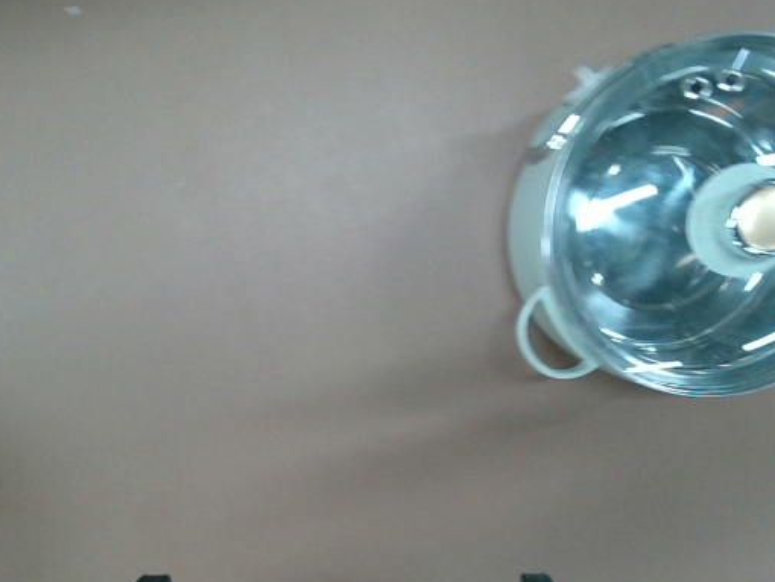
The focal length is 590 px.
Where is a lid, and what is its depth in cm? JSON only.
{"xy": [705, 222], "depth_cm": 35.8}
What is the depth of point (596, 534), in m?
0.581
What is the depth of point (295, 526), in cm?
58.5
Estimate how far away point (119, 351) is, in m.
0.554
